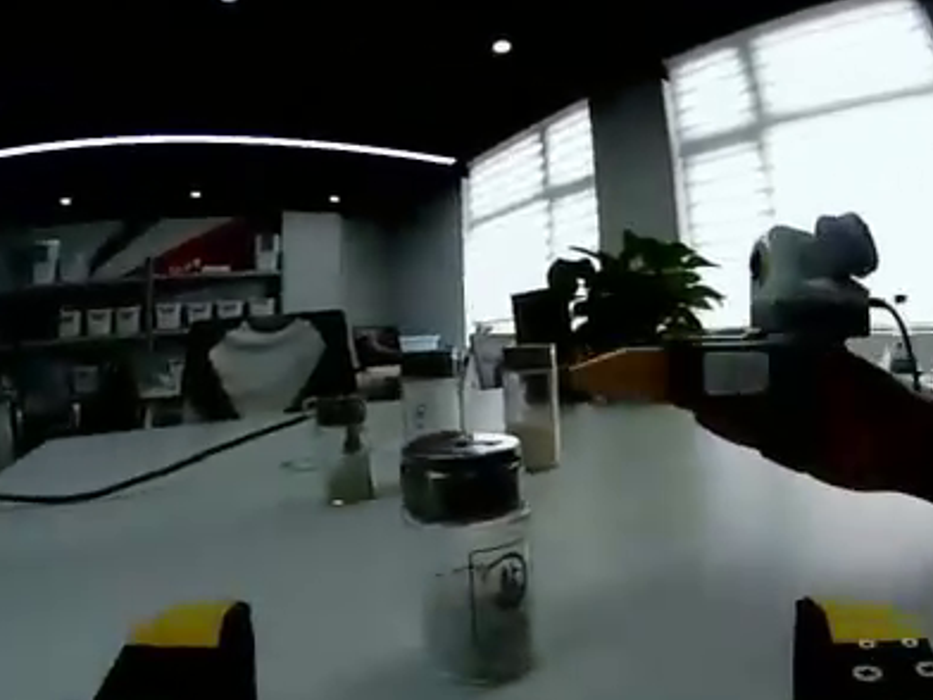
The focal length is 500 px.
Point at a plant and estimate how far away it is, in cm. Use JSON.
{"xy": [631, 296], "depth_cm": 102.1}
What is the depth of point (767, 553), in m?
0.249
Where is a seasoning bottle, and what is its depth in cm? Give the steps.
Pixel: (460, 479)
Opposite edges: (422, 563), (526, 550)
Apparent size = sqrt((526 - 422)**2 + (563 - 550)**2) = 105 px
Actual size ~ 3.5 cm
Distance from the camera = focal length * actual size / apparent size = 500 * 3.5 / 105 = 16.7 cm
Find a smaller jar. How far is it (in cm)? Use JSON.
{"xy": [529, 372], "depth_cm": 46.9}
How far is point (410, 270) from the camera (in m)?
5.223
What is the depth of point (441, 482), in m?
0.153
